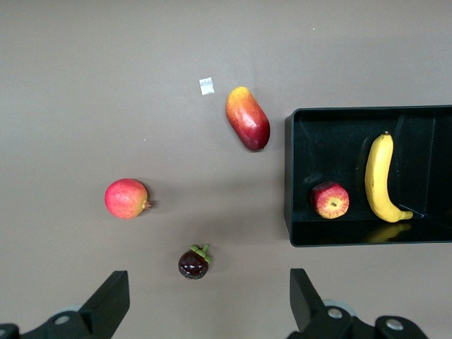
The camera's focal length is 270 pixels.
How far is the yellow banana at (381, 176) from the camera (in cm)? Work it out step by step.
Physical span ≈ 16.8 cm
Opposite edges: (372, 143), (394, 221)
Apparent span = sqrt((394 - 372)^2 + (221 - 143)^2) = 81 px
Distance = focal length * physical span / apparent span = 270 * 16.8 / 81 = 56.0 cm
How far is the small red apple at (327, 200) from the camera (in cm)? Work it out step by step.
Physical span ≈ 7.0 cm
Opposite edges: (311, 206), (348, 194)
Apparent span = sqrt((348 - 311)^2 + (206 - 194)^2) = 39 px
Distance = focal length * physical span / apparent span = 270 * 7.0 / 39 = 48.5 cm
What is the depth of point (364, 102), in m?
0.538
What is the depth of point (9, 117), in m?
0.537
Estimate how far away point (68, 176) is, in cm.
55.9
